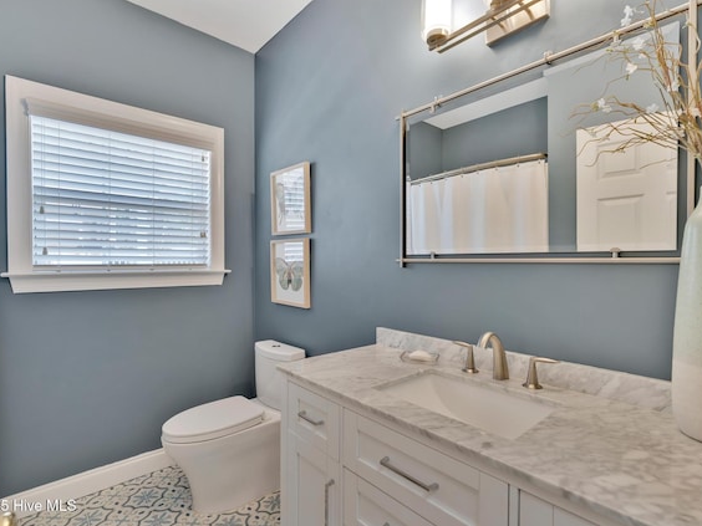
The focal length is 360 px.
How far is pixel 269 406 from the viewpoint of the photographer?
2.17m

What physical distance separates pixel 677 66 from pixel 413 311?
112cm

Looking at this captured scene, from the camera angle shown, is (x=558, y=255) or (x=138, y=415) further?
(x=138, y=415)

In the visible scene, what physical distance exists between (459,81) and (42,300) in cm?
225

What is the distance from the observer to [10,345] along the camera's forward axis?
1815 mm

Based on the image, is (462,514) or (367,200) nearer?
(462,514)

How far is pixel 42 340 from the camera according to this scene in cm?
189

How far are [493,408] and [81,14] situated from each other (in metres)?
2.76

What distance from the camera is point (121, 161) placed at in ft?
6.99

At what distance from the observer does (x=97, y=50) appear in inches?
80.7

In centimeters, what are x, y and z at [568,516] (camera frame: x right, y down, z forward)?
(37, 43, 60)

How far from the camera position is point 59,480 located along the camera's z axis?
191cm

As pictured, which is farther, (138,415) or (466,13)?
(138,415)

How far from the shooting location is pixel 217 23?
2302 millimetres

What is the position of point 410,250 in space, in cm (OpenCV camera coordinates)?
(26, -5, 156)

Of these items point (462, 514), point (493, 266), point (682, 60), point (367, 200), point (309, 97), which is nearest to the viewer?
point (462, 514)

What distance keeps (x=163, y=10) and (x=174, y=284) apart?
165cm

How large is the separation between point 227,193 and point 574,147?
2.12 meters

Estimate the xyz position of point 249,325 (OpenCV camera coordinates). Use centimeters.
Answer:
(-72, 45, 261)

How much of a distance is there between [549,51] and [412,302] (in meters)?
1.02

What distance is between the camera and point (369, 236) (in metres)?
1.78

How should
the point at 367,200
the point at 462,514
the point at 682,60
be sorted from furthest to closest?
the point at 367,200 → the point at 682,60 → the point at 462,514

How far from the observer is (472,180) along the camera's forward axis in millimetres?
1318
